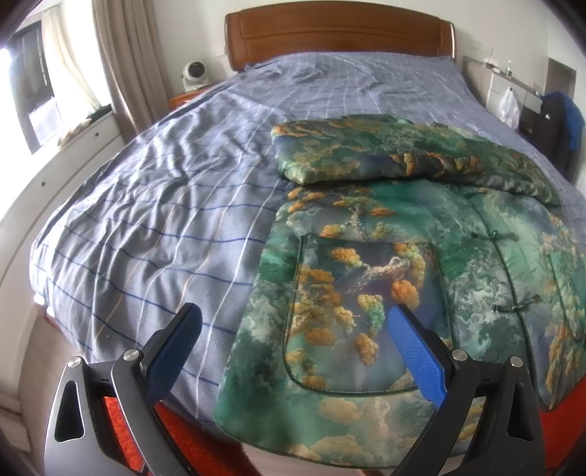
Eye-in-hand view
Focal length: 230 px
Compare the spot at pixel (256, 236) with the spot at pixel (152, 364): which one is closer to the camera?
The spot at pixel (152, 364)
Camera distance of the spot at pixel (120, 224)? Roughly is fine. Write numbers in words.
Thirty-one centimetres
Can you tell how far the spot at pixel (474, 116) is from the camera? Roughly is fine. Write numbers in words.
Sixty-three centimetres
